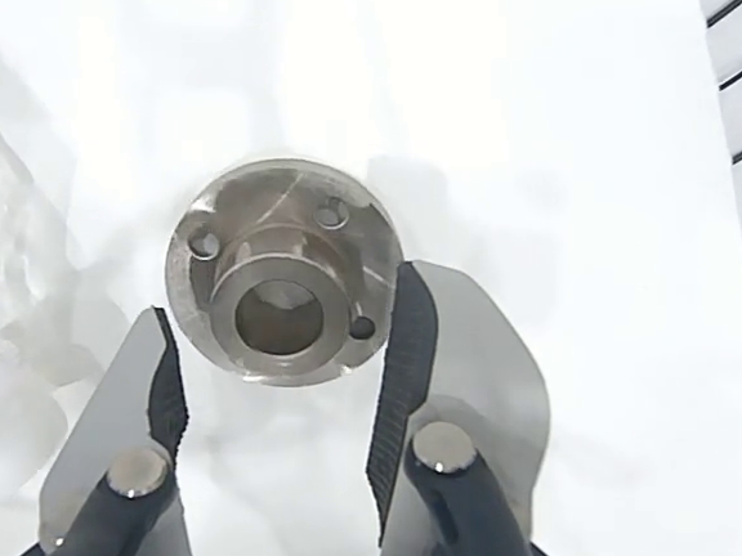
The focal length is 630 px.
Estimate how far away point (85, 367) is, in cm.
17.0
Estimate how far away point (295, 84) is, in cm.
13.2
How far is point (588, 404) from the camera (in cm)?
16.5
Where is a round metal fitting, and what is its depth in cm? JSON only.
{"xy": [282, 258], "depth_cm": 13.4}
